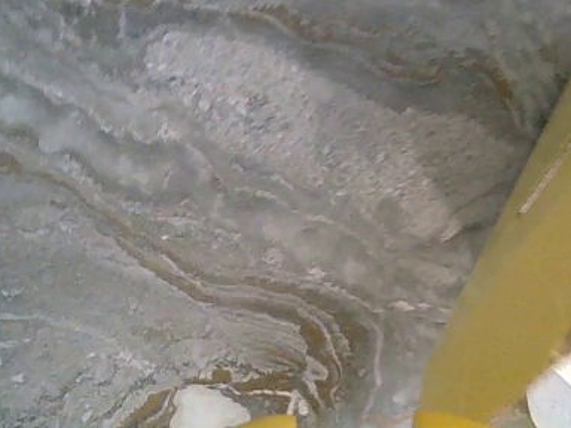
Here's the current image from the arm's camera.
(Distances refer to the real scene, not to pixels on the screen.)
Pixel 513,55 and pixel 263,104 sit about 14.3 cm from each other.
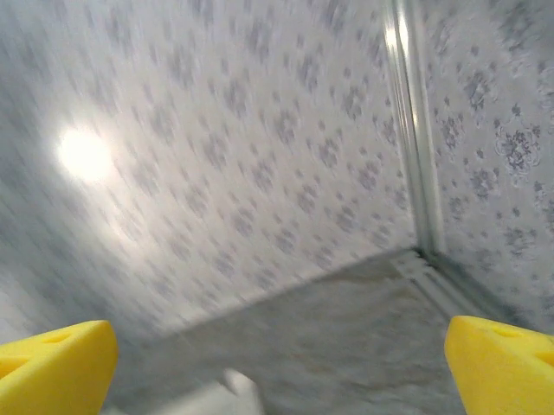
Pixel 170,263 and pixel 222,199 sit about 15.0 cm from each other.
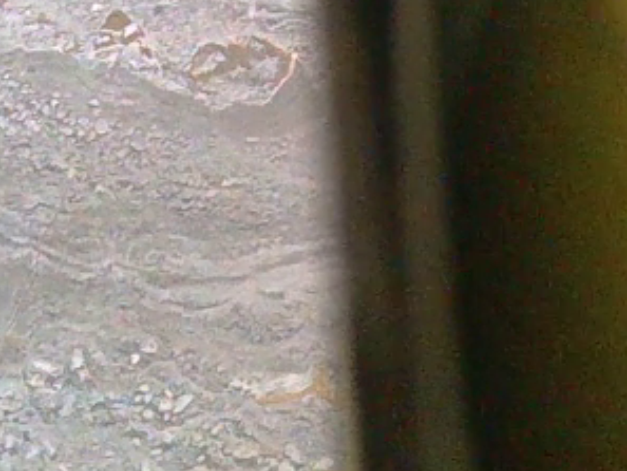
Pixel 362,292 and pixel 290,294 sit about 1.4 cm from each other.
